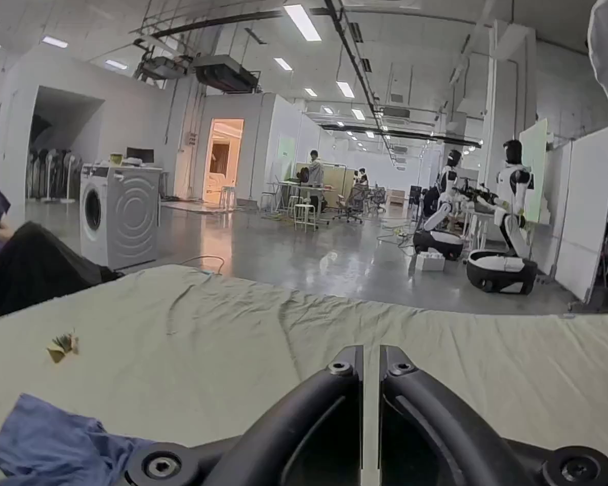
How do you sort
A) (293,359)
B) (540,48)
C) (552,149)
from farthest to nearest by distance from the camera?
(540,48), (552,149), (293,359)

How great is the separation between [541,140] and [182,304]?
4318mm

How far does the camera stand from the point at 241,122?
728.3 centimetres

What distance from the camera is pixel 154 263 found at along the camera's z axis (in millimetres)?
2573

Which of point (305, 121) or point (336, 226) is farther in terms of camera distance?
point (305, 121)

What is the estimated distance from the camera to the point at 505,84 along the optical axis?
441.8 centimetres

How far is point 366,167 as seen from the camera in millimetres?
7065

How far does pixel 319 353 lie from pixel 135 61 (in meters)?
8.32

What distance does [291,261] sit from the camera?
11.023ft

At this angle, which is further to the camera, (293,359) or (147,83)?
(147,83)

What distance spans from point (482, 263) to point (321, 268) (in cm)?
169.2

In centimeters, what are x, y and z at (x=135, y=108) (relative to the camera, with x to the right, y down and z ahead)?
(-442.9, -318.6, 621.6)

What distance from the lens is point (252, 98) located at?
7.05m

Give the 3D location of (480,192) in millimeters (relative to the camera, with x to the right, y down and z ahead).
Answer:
(1608, -459, 2319)

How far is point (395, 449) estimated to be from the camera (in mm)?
77

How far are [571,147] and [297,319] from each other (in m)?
3.70

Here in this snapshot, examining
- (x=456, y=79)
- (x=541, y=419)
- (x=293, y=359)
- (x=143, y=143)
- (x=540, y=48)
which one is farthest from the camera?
(x=143, y=143)

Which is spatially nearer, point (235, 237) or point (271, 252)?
point (271, 252)

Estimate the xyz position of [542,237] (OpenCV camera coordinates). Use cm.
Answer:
(318.4, -2.7, 302.8)

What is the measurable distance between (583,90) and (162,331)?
8.85 meters

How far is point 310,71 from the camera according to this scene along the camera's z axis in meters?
7.17

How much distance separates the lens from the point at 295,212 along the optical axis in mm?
5420

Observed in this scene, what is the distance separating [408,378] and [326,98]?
8.61 meters
